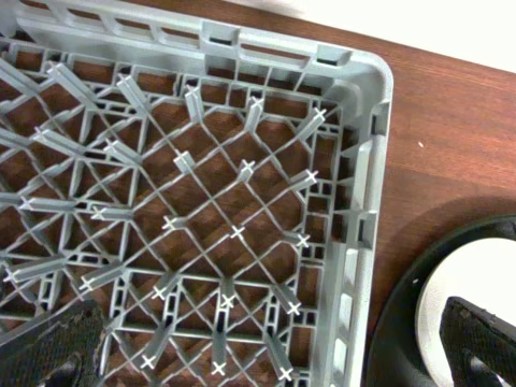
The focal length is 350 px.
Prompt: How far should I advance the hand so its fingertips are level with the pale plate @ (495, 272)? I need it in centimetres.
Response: Roughly 24.5 centimetres.

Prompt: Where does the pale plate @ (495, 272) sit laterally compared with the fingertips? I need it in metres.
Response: 0.251 metres to the right.

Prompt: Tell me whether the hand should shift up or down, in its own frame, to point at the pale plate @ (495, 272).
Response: Down.

